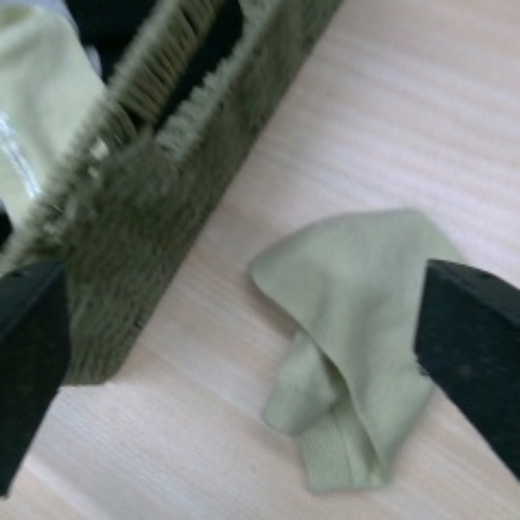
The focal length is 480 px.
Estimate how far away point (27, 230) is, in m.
0.120
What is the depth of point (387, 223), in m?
0.215
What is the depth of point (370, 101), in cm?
23.2
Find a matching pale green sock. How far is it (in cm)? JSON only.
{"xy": [339, 274], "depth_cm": 21.2}
